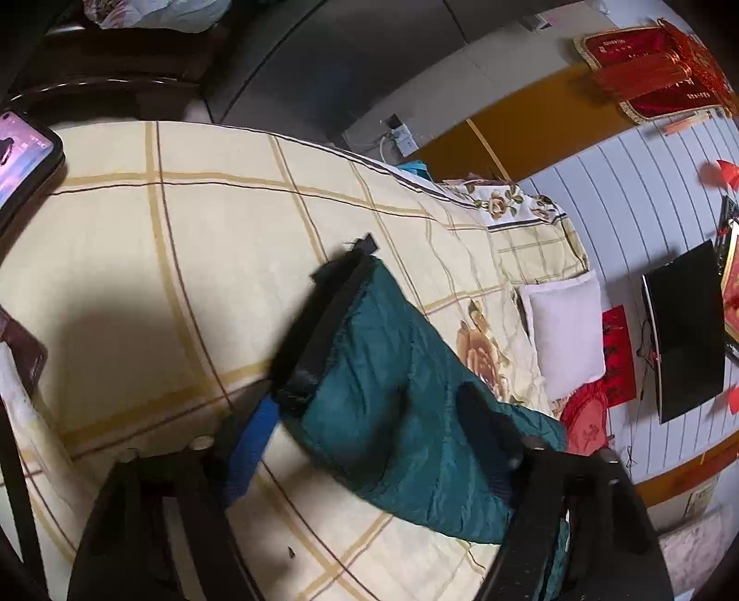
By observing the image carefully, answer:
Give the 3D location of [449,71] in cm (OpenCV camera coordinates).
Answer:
(34.1, -102.8, 86.7)

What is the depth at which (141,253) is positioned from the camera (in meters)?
0.08

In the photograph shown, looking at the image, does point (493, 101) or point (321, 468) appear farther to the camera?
point (493, 101)

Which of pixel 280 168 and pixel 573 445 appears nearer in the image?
pixel 280 168

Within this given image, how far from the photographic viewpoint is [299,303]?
0.15 metres

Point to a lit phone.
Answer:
[18, 162]

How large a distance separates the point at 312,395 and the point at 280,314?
47mm

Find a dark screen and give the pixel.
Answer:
[683, 337]

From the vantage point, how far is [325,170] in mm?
212

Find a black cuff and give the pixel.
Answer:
(323, 323)

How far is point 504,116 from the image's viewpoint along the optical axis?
0.82 m

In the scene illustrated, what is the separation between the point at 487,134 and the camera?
88.6cm

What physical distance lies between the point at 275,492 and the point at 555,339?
2.543 feet

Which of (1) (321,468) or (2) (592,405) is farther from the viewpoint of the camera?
(2) (592,405)

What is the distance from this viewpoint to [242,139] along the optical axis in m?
0.14

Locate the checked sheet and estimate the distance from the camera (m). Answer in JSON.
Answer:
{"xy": [184, 254], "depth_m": 0.100}

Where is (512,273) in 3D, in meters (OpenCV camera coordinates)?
(0.385, -0.099, 0.696)

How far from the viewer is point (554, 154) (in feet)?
2.57

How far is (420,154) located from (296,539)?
1.25 m

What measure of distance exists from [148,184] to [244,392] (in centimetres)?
10.1

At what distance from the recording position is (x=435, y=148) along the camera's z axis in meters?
1.02
